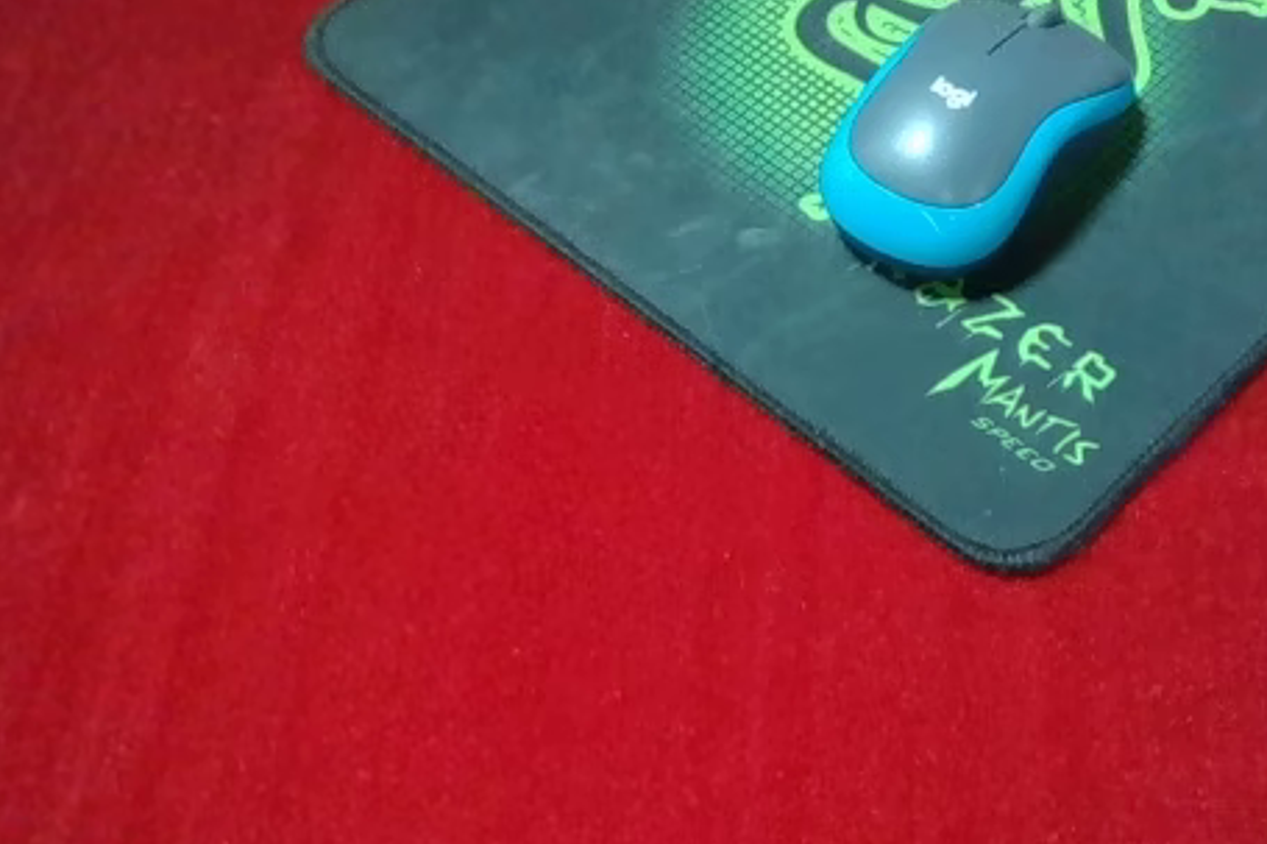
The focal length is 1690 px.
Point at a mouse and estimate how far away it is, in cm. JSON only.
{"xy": [942, 154], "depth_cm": 41.9}
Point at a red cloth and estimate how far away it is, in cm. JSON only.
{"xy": [547, 837], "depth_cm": 36.9}
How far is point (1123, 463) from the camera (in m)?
0.409
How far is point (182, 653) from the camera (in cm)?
39.8
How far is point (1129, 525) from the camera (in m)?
0.403
